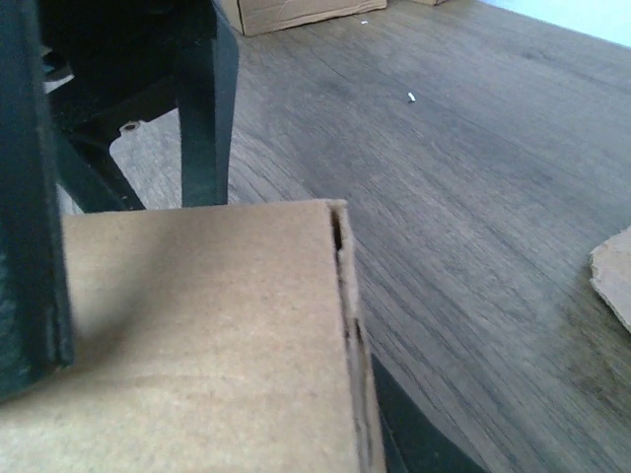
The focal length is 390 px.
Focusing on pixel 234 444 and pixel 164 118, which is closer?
pixel 234 444

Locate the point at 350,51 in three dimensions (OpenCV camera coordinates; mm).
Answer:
(36, -180, 373)

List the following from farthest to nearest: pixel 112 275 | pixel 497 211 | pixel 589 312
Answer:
pixel 497 211
pixel 589 312
pixel 112 275

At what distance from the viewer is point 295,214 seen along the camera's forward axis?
0.078 m

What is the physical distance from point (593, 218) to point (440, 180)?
3.24 inches

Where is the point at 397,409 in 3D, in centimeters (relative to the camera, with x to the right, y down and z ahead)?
(1.4, 2.9, 6.5)

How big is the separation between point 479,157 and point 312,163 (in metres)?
0.108

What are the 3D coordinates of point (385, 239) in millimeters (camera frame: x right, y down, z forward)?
(37, 2, 198)

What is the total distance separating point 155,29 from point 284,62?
0.913 feet

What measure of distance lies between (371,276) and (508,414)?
0.077 m

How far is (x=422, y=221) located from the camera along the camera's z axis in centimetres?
20.7

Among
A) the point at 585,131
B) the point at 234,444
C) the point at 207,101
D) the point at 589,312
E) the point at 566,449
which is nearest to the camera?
the point at 234,444

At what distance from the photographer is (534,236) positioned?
19.7 centimetres

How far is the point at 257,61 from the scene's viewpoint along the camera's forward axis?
1.189 feet

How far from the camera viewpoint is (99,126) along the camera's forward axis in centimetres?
11.1

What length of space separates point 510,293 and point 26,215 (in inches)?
7.10

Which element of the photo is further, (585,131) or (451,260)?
(585,131)

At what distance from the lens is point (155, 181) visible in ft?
0.781

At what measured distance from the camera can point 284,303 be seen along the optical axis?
6.1cm

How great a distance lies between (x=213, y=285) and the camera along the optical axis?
0.063m

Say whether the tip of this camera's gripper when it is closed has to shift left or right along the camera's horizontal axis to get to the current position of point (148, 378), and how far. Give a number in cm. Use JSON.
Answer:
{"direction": "left", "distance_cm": 2.4}

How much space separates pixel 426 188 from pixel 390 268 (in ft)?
0.217

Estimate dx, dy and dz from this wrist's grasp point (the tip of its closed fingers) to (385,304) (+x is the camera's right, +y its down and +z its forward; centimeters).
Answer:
(3.1, -0.4, 7.6)

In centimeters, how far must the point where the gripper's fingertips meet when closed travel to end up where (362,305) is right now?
7.8

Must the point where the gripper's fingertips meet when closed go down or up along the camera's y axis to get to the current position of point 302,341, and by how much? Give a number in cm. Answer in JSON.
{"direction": "up", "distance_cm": 1.9}

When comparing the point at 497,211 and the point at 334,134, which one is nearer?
the point at 497,211

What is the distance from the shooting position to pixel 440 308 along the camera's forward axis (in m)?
0.169
